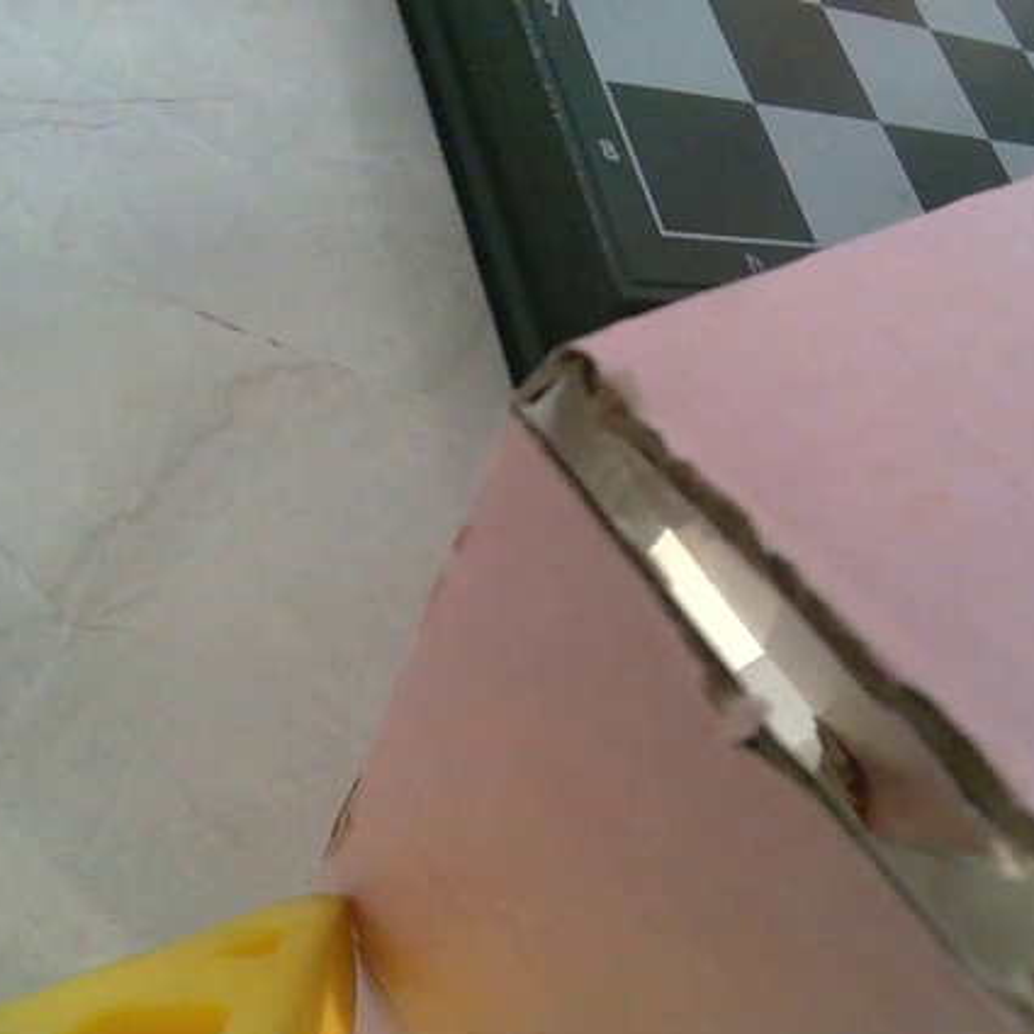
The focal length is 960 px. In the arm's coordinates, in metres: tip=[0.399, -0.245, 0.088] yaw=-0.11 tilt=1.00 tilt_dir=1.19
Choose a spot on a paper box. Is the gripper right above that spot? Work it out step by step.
Paper box: at (701, 852)
Going straight down, the gripper lands at: (500, 948)
Gap right in the picture: about -0.009 m (measured parallel to the ground, though from here the point appears right of the landing spot)
Gap up in the picture: about -0.001 m
Picture right, in the arm's axes = (cos(yaw), sin(yaw)) = (cos(-0.11), sin(-0.11)) = (0.994, -0.110)
Picture up, in the arm's axes = (-sin(yaw), cos(yaw)) = (0.110, 0.994)
Move = gap right * picture right + gap up * picture up = -0.009 * (0.994, -0.110) + (-0.001) * (0.110, 0.994) = (-0.009, 0.000) m
Goal = tip + move = (0.399, -0.245) + (-0.009, 0.000) = (0.390, -0.245) m
Distance to move = sqrt((-0.009)^2 + 0.000^2) = 0.009 m
Lined up (within 0.02 m)? 0.009 < 0.02, so yes
